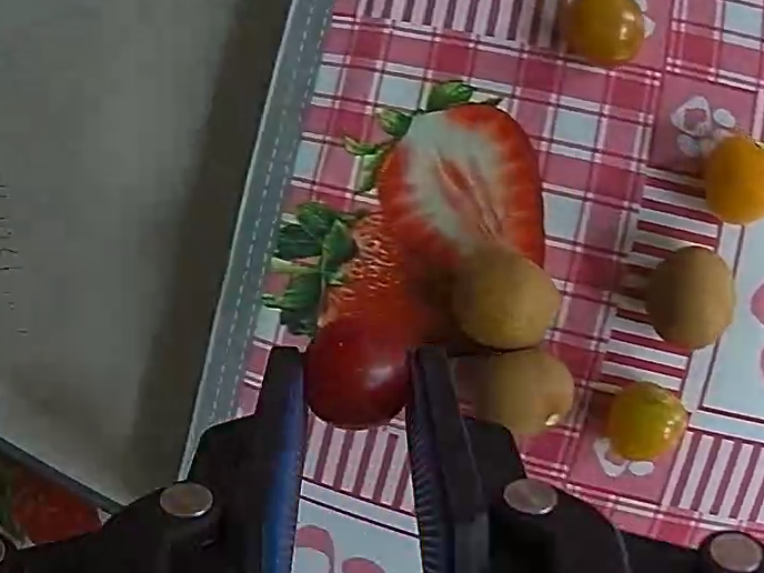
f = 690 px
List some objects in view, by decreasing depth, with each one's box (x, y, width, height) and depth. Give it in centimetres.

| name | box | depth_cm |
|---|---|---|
| brown round fruit | [452, 247, 109, 103] | 16.8 |
| brown round fruit | [474, 349, 100, 91] | 16.3 |
| brown round fruit | [645, 245, 91, 105] | 15.3 |

